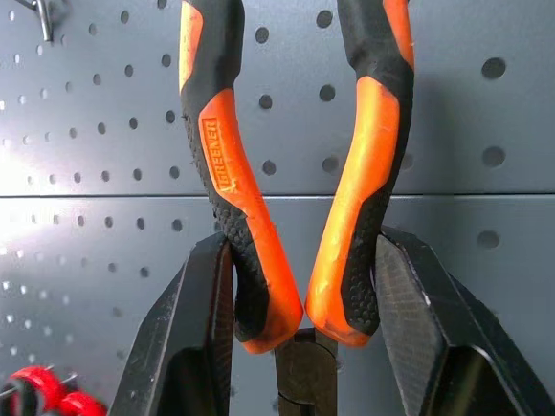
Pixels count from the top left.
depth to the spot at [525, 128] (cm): 11.7
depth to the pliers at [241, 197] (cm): 8.4
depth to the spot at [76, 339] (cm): 22.9
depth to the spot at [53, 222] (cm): 22.9
